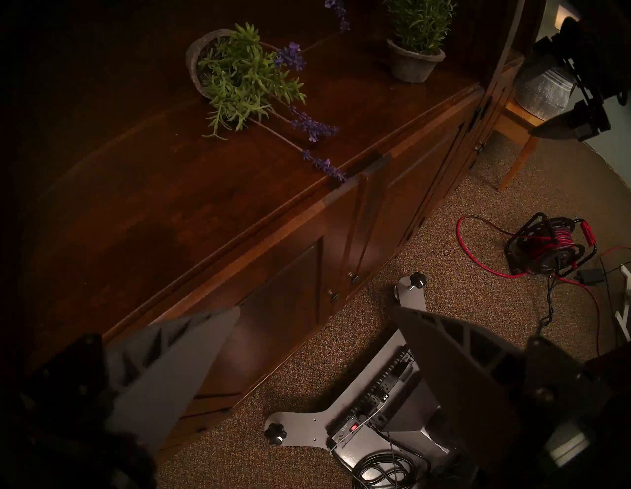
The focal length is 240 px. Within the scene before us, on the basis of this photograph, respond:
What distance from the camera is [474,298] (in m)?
0.966

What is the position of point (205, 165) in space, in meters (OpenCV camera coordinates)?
(-0.125, -0.092, 0.263)

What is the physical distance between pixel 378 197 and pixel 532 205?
151.2cm

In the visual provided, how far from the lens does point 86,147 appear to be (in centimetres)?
27.4

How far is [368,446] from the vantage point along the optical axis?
62.2 centimetres

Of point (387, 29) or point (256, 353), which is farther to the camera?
point (387, 29)

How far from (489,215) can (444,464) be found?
1173 millimetres

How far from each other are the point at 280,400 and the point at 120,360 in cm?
88.0

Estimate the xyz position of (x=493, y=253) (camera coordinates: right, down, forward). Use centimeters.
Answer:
(86.6, 3.9, 107.4)

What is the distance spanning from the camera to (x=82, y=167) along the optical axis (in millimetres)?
272

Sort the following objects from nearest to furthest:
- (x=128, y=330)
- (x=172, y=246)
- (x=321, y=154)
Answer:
(x=128, y=330) < (x=172, y=246) < (x=321, y=154)

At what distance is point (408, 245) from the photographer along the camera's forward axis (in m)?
1.089

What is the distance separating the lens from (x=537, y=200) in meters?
1.269

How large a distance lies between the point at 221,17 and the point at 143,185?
281mm

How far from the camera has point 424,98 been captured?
0.350 metres

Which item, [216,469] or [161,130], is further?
[216,469]

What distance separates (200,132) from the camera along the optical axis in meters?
0.297

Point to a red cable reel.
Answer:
[546,246]
